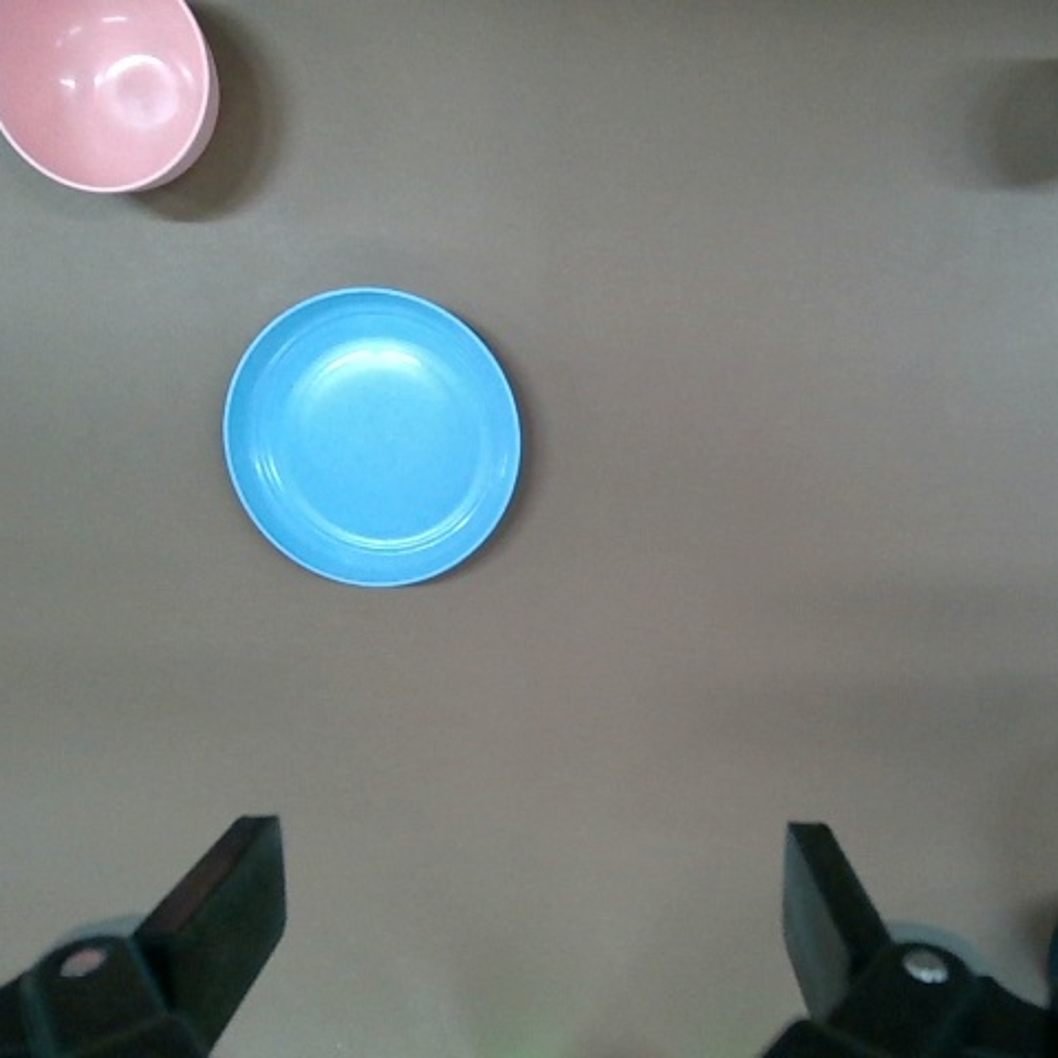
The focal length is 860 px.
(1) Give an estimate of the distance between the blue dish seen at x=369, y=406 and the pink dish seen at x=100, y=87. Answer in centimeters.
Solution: Best guess: 26.0 centimeters.
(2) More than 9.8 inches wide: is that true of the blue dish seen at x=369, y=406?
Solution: no
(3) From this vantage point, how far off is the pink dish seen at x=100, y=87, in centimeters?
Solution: About 53.8 centimeters.
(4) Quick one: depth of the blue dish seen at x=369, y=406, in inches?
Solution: The depth is 22.8 inches.
